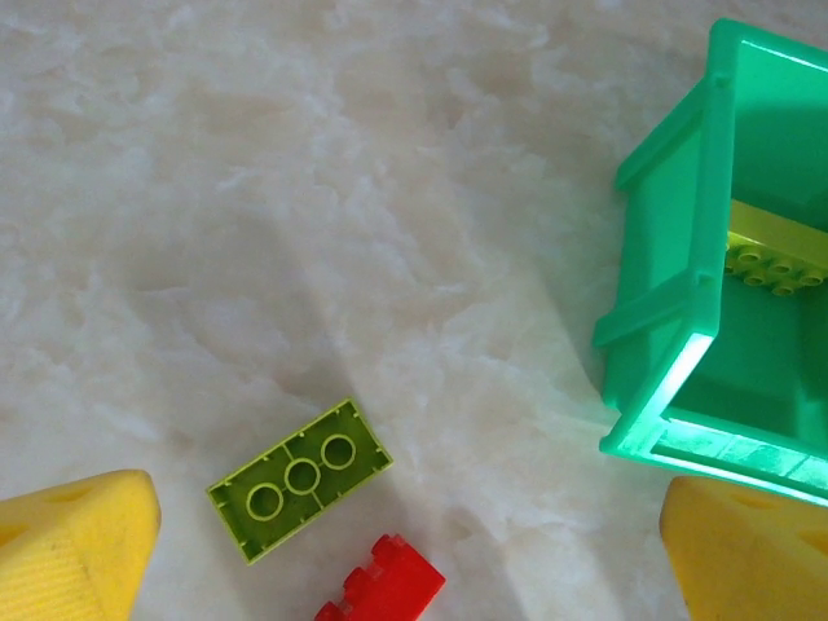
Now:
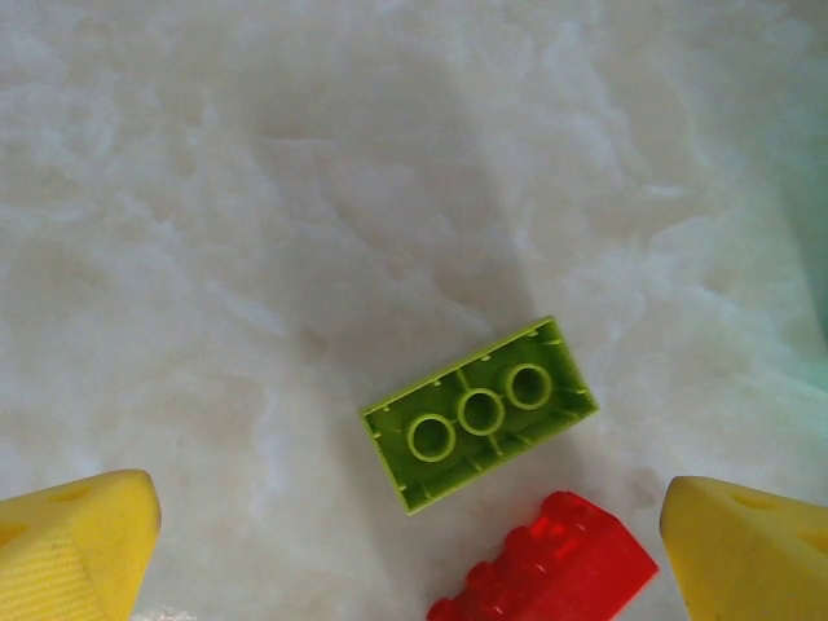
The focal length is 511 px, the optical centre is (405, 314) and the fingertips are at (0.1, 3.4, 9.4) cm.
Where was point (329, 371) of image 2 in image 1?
[194, 462]
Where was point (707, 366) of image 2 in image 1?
[500, 418]
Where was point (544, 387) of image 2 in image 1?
[350, 451]
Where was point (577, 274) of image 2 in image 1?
[388, 361]
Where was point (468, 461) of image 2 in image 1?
[296, 516]
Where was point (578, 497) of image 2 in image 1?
[399, 536]
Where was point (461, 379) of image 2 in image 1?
[287, 453]
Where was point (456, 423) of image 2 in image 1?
[283, 488]
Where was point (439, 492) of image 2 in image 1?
[272, 543]
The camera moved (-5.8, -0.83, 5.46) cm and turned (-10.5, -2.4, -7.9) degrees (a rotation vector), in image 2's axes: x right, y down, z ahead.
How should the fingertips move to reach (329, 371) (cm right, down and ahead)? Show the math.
Same point in image 1: (194, 462)
Lens distortion: small
Corrected for the turn = (194, 462) rotated by (10.5, 2.4, 7.9) degrees = (213, 336)
Disparity in x = 213 - 329 = -116 px
Pixels from centre = 213 - 405 = -192 px
Depth = (focal length * move right - pixels from centre * move ahead) / disparity = (511 * (-5.8) - (-192) * 5.46) / (-116) = (-2963.8 - (-1048.32)) / (-116) = -1915.48 / (-116) = 16.5 cm
Right of the camera = (x - centre x) * depth / focal length = (329 - 405) * 16.5 / 511 = -2.5 cm
Down from the camera = (y - centre y) * depth / focal length = (371 - 314) * 16.5 / 511 = 1.8 cm
From the fingertips = (right, down, depth) - fingertips = (-2.5, 1.8, 16.5) - (0.1, 3.4, 9.4) = (-2.6, -1.6, 7.1) cm
Between the fingers? no
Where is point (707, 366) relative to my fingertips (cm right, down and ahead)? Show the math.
Same point in image 1: (500, 418)
Lens distortion: small
Corrected for the turn = (500, 418) rotated by (10.5, 2.4, 7.9) degrees = (511, 337)
Disparity in x = 511 - 707 = -196 px
Pixels from centre = 511 - 405 = 106 px
Depth = (focal length * move right - pixels from centre * move ahead) / disparity = (511 * (-5.8) - 106 * 5.46) / (-196) = (-2963.8 - 578.76) / (-196) = -3542.56 / (-196) = 18.1 cm
Right of the camera = (x - centre x) * depth / focal length = (707 - 405) * 18.1 / 511 = 10.7 cm
Down from the camera = (y - centre y) * depth / focal length = (366 - 314) * 18.1 / 511 = 1.8 cm
From the fingertips = (right, down, depth) - fingertips = (10.7, 1.8, 18.1) - (0.1, 3.4, 9.4) = (10.6, -1.6, 8.7) cm
Between the fingers? no
